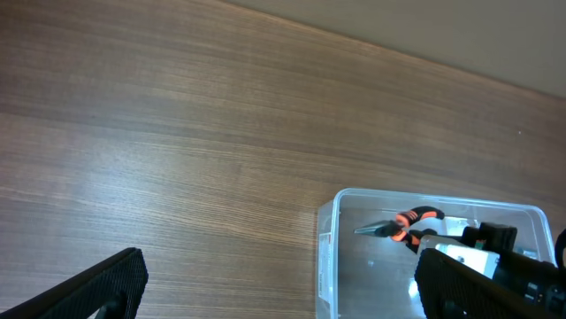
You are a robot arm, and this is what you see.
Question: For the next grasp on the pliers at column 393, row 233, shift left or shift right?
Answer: Right.

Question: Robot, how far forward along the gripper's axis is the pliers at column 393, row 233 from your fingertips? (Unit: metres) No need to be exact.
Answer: 0.23 metres.

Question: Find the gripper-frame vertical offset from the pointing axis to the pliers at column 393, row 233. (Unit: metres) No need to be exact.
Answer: 0.18 metres down.

